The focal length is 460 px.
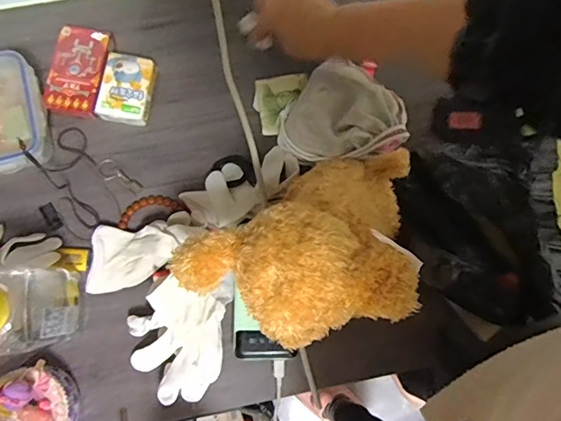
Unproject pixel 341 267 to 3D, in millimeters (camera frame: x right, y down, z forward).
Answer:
(44, 41, 334)

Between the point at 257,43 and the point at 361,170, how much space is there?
21.7 centimetres

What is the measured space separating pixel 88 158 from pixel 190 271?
0.268 m

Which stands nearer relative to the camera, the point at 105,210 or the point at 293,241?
the point at 293,241

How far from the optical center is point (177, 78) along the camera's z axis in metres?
0.565

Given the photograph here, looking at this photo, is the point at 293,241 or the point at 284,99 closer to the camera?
the point at 293,241

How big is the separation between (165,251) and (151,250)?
0.051ft

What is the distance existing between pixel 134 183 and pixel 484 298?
0.404 metres

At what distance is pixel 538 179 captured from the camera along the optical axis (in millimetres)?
529

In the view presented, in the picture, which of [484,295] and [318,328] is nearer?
[318,328]

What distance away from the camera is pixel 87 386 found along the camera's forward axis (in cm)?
49.9

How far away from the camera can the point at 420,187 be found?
0.518 meters

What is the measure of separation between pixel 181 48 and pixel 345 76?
211 mm

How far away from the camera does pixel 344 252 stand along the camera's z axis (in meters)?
0.344

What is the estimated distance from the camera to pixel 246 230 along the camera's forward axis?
36.6 centimetres

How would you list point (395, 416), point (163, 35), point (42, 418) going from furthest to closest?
point (395, 416), point (163, 35), point (42, 418)

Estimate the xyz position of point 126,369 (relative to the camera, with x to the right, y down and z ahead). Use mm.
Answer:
(-167, 172, 503)

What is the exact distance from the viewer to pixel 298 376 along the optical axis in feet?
1.624

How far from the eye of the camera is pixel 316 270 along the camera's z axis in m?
0.327

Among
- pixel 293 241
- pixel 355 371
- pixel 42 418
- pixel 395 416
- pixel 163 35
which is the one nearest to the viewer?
pixel 293 241

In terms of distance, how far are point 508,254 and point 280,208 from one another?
10.99 inches

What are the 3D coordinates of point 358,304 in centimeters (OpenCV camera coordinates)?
(5.6, 6.9, 33.9)

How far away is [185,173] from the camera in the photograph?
0.535 meters
